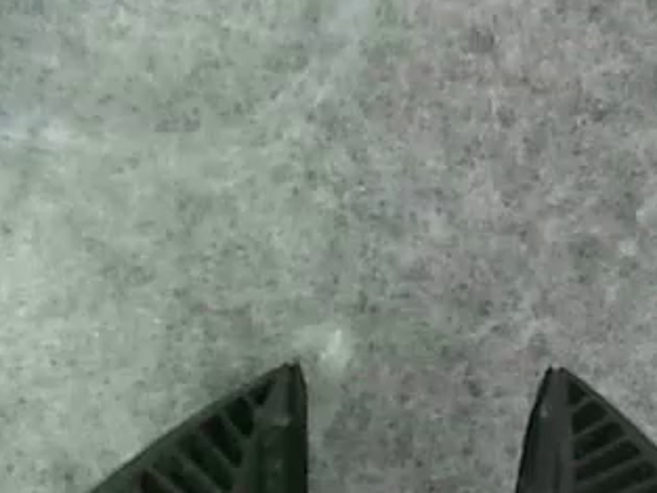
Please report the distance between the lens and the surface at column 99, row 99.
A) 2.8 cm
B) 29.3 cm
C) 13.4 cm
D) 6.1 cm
C)
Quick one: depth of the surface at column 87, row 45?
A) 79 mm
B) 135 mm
B)
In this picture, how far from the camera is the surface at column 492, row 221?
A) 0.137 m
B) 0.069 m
A)
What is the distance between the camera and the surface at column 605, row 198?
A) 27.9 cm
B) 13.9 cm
B)
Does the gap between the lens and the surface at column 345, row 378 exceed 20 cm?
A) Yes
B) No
B)
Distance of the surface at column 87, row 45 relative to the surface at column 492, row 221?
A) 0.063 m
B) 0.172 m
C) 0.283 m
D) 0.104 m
A)
